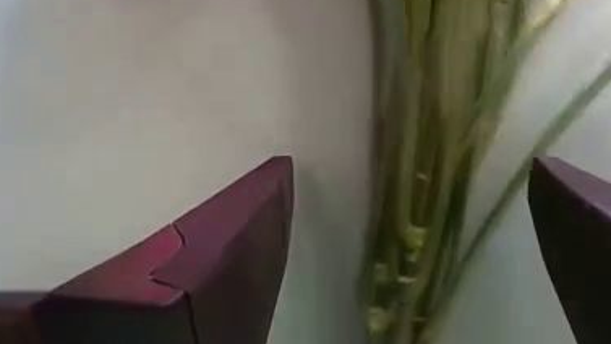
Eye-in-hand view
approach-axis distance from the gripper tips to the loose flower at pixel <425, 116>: 10 millimeters
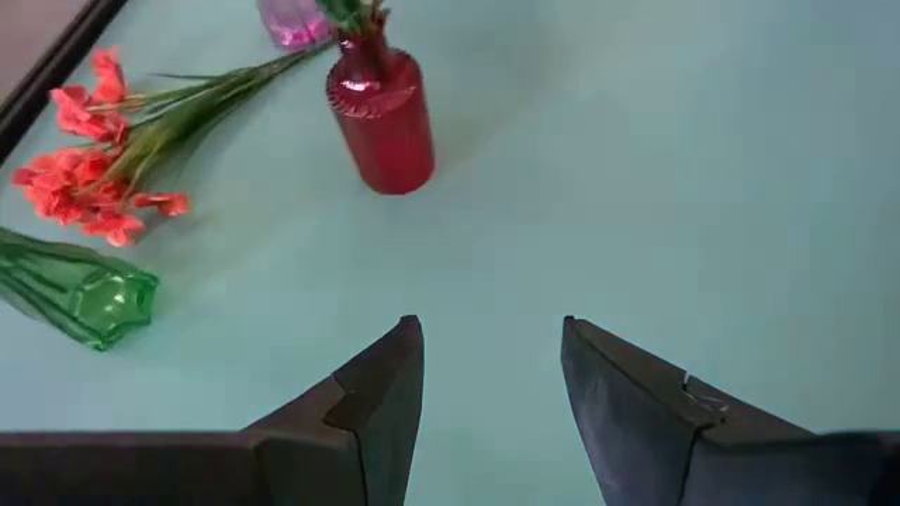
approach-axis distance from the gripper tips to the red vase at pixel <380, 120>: 178 millimeters
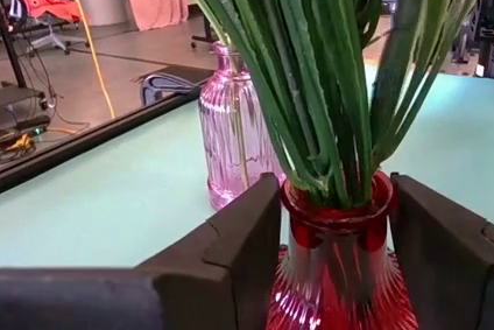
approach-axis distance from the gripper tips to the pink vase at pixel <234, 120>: 145 millimeters
